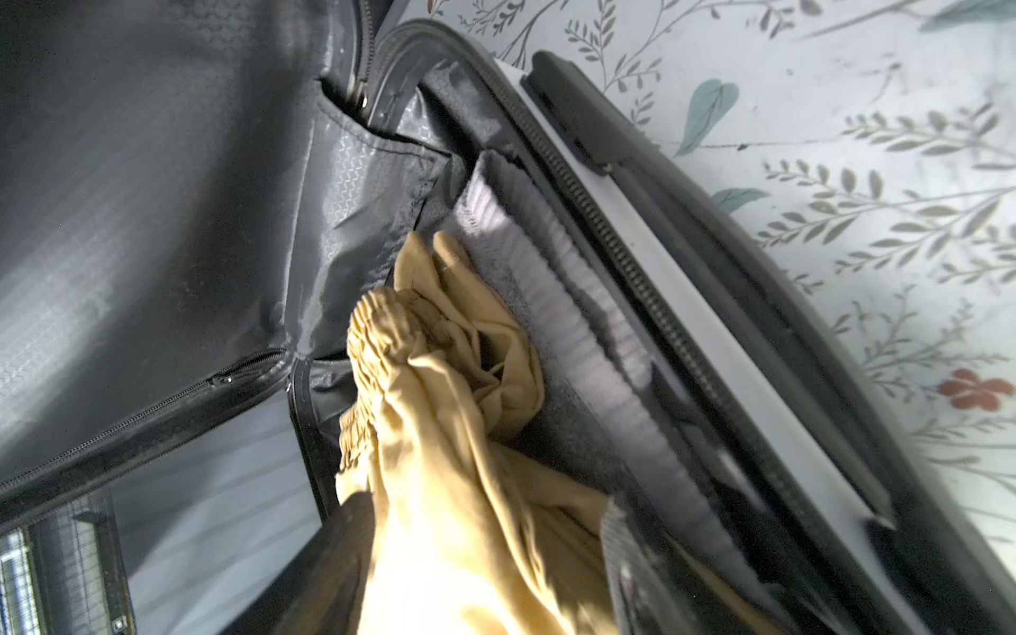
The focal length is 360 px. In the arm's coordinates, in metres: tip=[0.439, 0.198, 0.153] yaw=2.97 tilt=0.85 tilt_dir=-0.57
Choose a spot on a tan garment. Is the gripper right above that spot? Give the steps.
Tan garment: pixel (488, 556)
Going straight down, the gripper lands at: (603, 429)
Gap right in the image ≈ -0.006 m
Gap up in the image ≈ -0.020 m
Image right, in the arm's axes = (cos(yaw), sin(yaw)) = (cos(2.97), sin(2.97)) = (-0.985, 0.171)
Image up, in the arm's axes = (-sin(yaw), cos(yaw)) = (-0.171, -0.985)
Move = gap right × image right + gap up × image up = -0.006 × (-0.985, 0.171) + (-0.020) × (-0.171, -0.985) = (0.009, 0.019) m
Goal = tip + move = (0.439, 0.198) + (0.009, 0.019) = (0.448, 0.217) m
Length of the move = √(0.009² + 0.019²) = 0.021 m
Lined up (within 0.02 m)? 0.021 ≥ 0.02, so no
